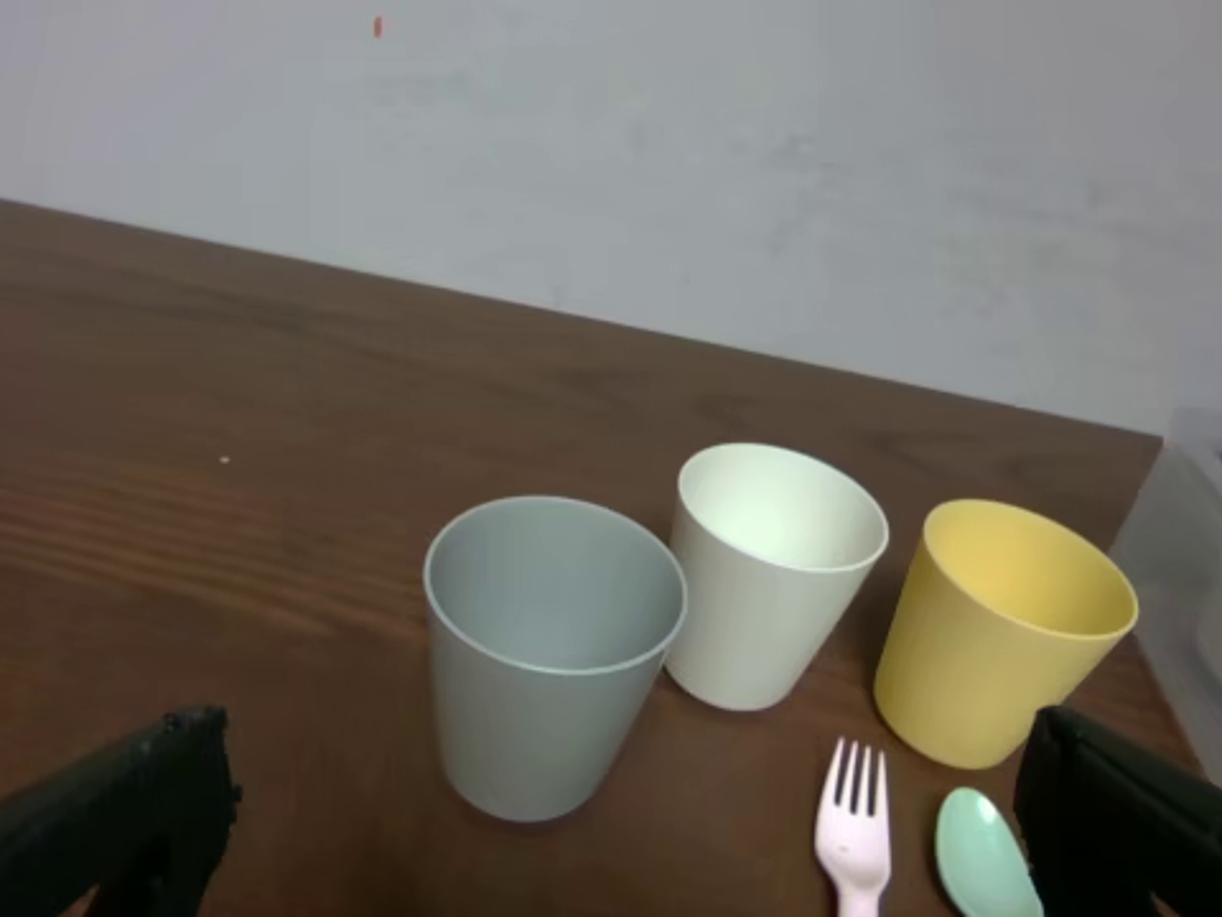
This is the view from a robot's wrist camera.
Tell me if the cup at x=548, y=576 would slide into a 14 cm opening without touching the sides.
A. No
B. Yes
B
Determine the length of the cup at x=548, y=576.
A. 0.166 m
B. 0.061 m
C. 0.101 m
C
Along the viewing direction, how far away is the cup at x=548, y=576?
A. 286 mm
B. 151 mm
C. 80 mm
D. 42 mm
A
